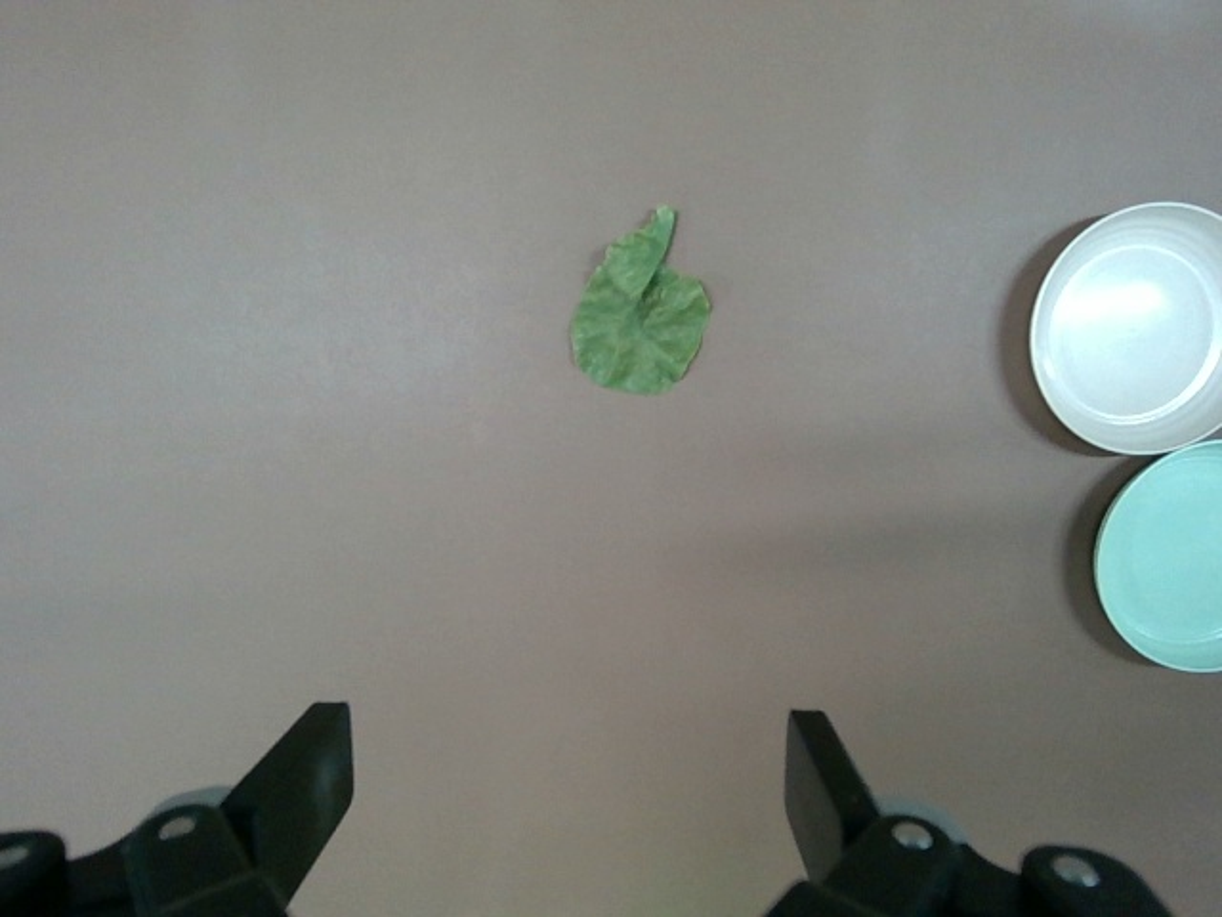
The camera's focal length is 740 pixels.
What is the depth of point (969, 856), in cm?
10.6
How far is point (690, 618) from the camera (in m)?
0.638
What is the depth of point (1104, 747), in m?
0.660
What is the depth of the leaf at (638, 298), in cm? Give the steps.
Actual size: about 10.0 cm
Edge pixels: (592, 275), (703, 331)
Size in pixels = sqrt((703 - 592)^2 + (331 - 275)^2) = 124 px
Distance from the camera = focal length * actual size / size in pixels = 740 * 10.0 / 124 = 59.7 cm
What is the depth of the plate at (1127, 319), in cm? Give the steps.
Actual size: about 19.3 cm
Edge pixels: (1126, 211), (1126, 451)
Size in pixels = 451 - 211 = 240 px
Distance from the camera = focal length * actual size / size in pixels = 740 * 19.3 / 240 = 59.5 cm
